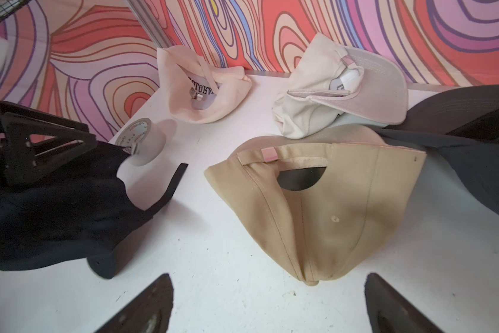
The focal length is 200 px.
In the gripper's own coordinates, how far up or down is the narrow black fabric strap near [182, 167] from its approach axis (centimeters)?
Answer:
Move 8.8 centimeters down.
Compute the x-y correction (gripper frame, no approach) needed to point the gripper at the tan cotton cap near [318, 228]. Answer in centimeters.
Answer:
Shift 5.6 centimeters to the right and 7.5 centimeters down.
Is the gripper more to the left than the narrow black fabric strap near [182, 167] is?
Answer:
No
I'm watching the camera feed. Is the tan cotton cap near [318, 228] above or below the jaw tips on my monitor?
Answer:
In the image, the tan cotton cap near [318, 228] is above the jaw tips.
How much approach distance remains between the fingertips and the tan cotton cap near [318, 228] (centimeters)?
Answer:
About 12.2 centimeters.
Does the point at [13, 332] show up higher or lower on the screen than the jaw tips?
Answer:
In the camera image, the point at [13, 332] appears lower than the jaw tips.
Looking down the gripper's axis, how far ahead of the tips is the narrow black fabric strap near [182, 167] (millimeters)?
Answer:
Roughly 301 millimeters.
